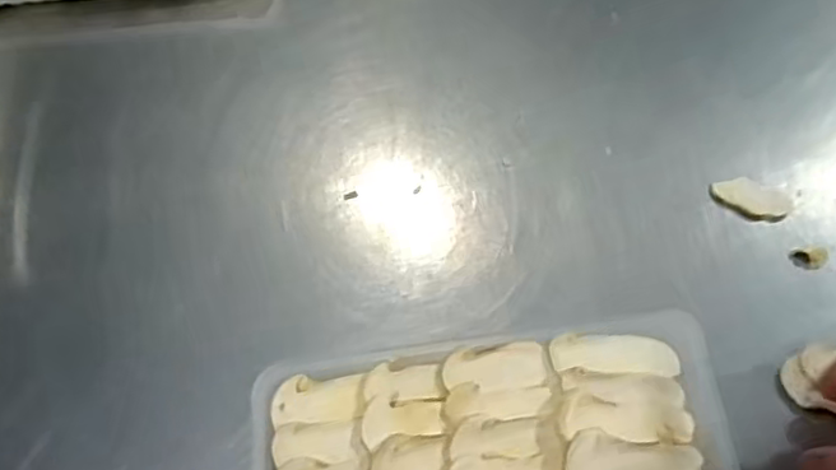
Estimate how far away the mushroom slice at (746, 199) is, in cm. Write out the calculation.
Endpoints: (710, 185), (792, 212)
Real size ~ 4.6 cm
Size in the image = sqrt((792 - 710)**2 + (212 - 185)**2) = 86 px
Focal length ~ 780 px
Distance from the camera = focal length * real size / size in the image = 780 * 4.6 / 86 = 41.7 cm
